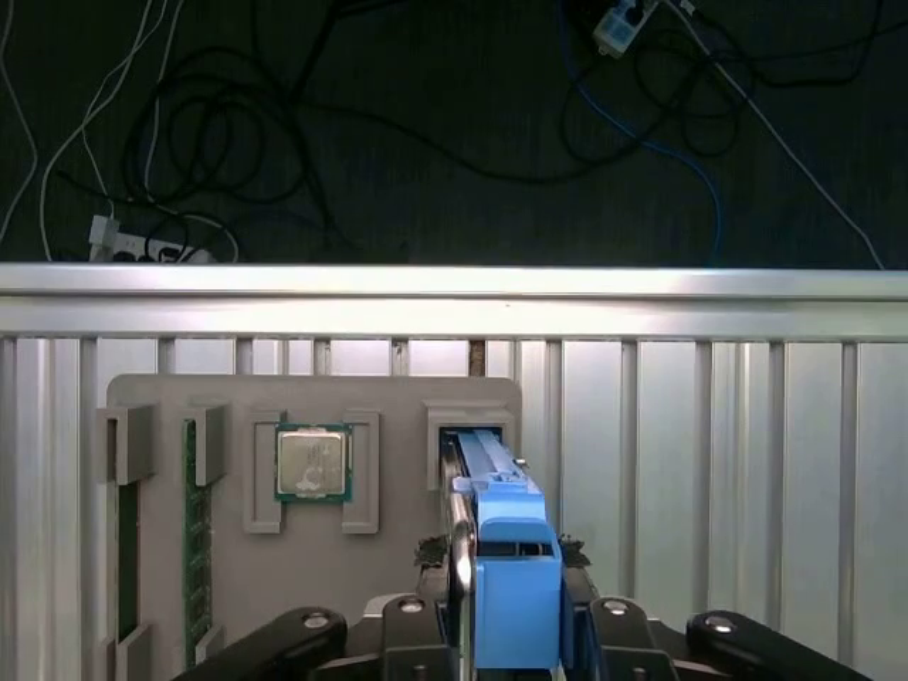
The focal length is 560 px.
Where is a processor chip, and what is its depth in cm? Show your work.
Position in the image: (314, 453)
Edge pixels: (275, 462), (348, 462)
Apparent size = 348 - 275 = 73 px
Physical size: about 3.4 cm
Depth = focal length * physical size / apparent size = 560 * 3.4 / 73 = 26.1 cm
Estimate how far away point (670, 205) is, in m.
1.11
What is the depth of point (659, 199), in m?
1.11
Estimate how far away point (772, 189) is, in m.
1.12
